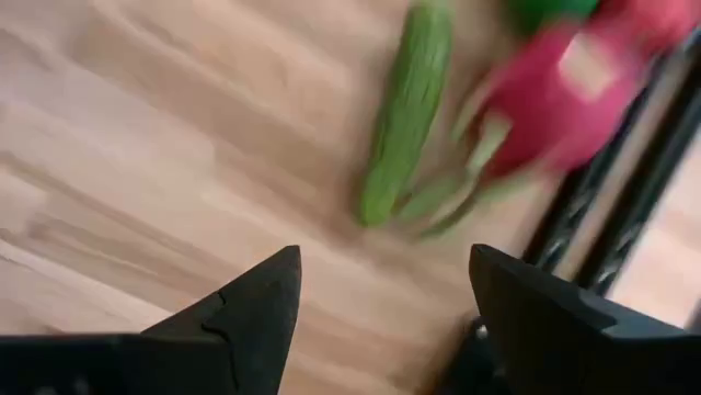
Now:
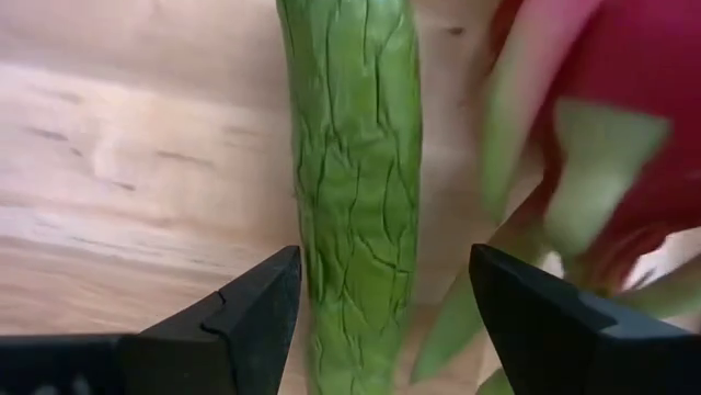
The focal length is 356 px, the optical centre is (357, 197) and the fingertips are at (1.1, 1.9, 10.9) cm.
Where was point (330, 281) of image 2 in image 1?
[382, 158]
